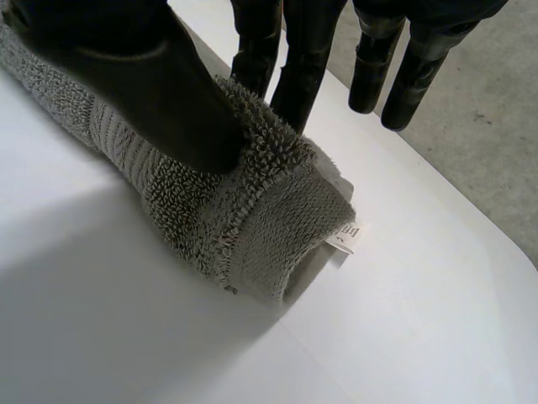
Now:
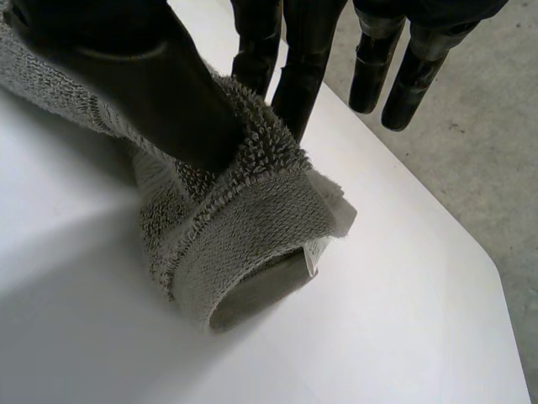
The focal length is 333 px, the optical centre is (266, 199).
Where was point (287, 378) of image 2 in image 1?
out of view
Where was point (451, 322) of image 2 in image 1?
[510, 333]
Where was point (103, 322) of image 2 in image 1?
[141, 376]
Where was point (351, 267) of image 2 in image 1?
[403, 277]
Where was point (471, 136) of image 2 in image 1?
[499, 127]
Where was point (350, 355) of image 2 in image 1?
[421, 385]
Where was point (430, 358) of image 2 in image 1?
[501, 379]
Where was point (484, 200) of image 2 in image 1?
[516, 194]
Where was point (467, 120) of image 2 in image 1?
[494, 110]
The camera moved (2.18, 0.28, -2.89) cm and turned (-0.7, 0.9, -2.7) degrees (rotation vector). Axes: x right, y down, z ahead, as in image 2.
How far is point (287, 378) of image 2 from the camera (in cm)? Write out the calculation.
Same point in image 1: out of view, so can't triangulate
Depth by eye ≈ 16.3 cm
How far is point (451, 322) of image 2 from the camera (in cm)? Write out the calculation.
Same point in image 1: (510, 333)
Lens distortion: small
Corrected for the turn = (510, 333) rotated by (0.7, -0.9, 2.7) degrees = (495, 338)
Shift in x = 495 - 451 = 44 px
Pixels from centre = 495 - 266 = 229 px
Depth = (focal length * move right - pixels from centre * move ahead) / shift = (333 * 2.18 - 229 * (-2.89)) / 44 = (725.94 - (-661.81)) / 44 = 1387.75 / 44 = 31.5 cm
